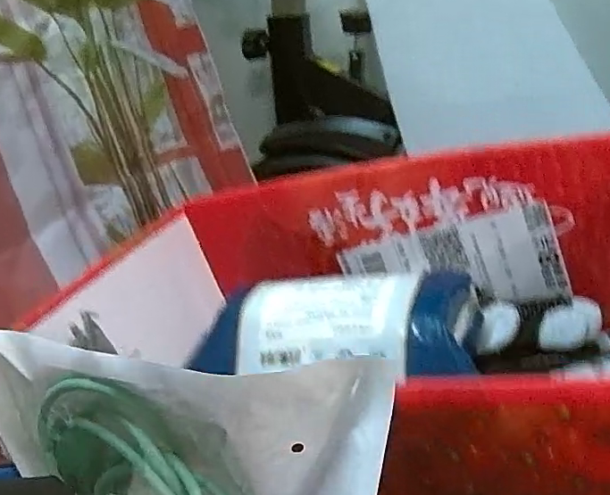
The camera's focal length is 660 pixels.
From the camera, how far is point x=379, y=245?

15.4in.

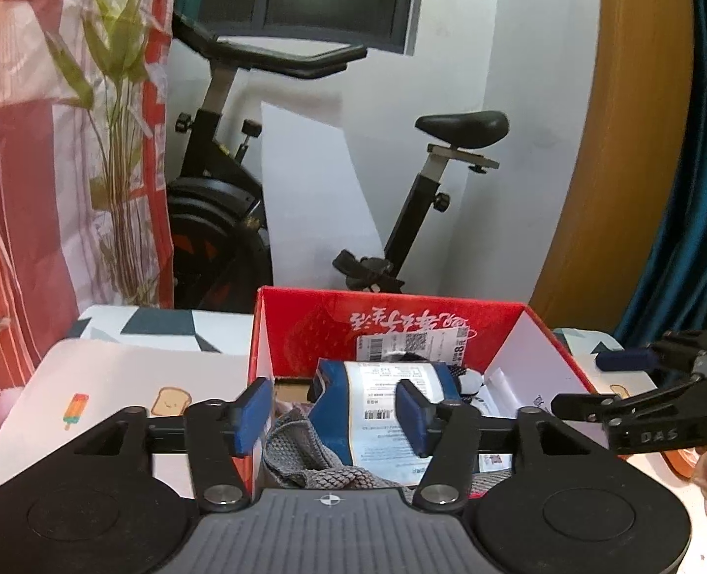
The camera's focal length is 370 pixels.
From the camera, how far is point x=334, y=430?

11.8in.

